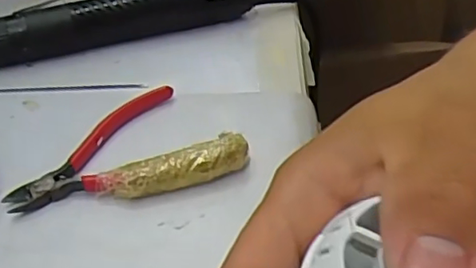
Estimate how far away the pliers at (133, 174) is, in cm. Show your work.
Edges: (1, 201), (247, 141)
Real span across the view ≈ 13.9 cm
Apparent span = √((247 - 1)² + (201 - 141)²) = 253 px
Focal length ≈ 570 px
Depth = focal length × real span / apparent span = 570 × 13.9 / 253 = 31.3 cm
